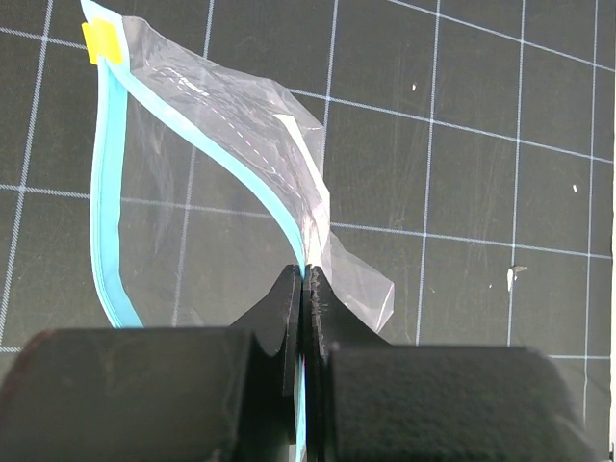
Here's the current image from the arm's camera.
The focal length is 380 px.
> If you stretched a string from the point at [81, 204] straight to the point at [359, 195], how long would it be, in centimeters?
roughly 21.5 cm
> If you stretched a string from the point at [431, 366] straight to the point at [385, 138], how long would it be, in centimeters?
roughly 32.6 cm
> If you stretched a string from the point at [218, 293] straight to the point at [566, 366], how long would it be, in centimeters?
roughly 36.2 cm
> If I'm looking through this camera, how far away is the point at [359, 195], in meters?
roughly 0.328 m
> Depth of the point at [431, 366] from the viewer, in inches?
roughly 1.3 in
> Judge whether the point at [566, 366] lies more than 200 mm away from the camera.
yep
